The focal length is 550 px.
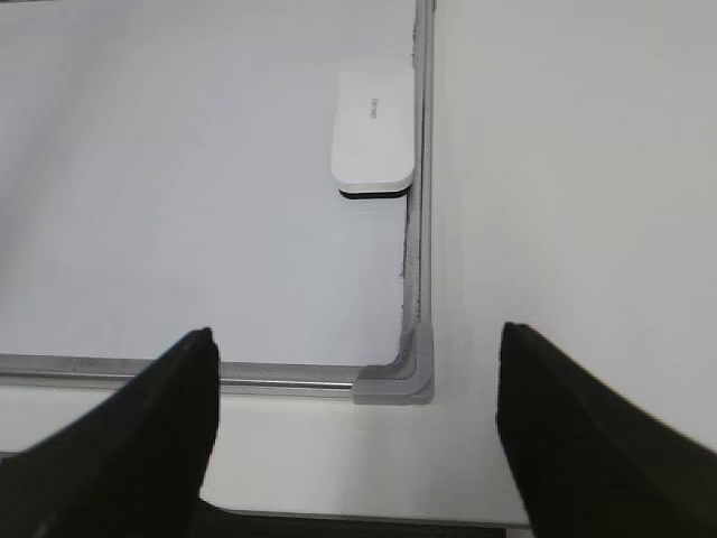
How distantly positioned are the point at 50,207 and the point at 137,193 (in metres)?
0.067

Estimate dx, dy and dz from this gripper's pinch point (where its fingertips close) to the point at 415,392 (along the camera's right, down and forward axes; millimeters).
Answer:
(32, 57, 194)

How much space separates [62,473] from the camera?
6.9cm

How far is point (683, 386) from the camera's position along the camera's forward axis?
31.2 centimetres

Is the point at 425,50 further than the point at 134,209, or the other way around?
the point at 425,50

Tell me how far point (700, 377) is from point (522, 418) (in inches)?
10.47

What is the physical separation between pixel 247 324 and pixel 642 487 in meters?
0.310

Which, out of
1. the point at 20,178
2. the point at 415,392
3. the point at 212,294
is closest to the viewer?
the point at 415,392

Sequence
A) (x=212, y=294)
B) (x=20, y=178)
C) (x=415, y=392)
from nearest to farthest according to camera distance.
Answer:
(x=415, y=392) < (x=212, y=294) < (x=20, y=178)

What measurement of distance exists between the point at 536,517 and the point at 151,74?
0.516 metres

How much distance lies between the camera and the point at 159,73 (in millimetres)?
515

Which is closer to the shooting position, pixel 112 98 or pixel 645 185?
pixel 645 185

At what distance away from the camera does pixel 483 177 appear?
1.353ft

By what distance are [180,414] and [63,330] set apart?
1.046 feet

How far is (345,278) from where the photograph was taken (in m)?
0.364

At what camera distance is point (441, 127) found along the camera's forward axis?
446mm

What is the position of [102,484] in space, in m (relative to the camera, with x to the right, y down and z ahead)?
(-0.031, 0.029, 0.067)

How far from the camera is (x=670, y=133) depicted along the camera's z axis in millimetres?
419

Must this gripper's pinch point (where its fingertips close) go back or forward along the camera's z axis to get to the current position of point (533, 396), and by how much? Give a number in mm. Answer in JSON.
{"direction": "back", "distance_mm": 21}

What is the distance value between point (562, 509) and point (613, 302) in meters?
0.284

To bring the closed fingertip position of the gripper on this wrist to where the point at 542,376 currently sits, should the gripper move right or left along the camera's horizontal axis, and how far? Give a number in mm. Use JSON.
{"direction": "right", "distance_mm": 33}

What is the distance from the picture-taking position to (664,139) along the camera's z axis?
416mm

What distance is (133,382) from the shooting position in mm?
93

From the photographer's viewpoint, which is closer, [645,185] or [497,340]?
[497,340]

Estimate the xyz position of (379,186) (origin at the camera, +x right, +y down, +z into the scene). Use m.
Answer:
(0.013, -0.044, 0.387)

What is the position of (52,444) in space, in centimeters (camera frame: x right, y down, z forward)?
(-4.2, 2.7, 7.6)

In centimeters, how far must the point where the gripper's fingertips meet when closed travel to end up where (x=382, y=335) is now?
22.2
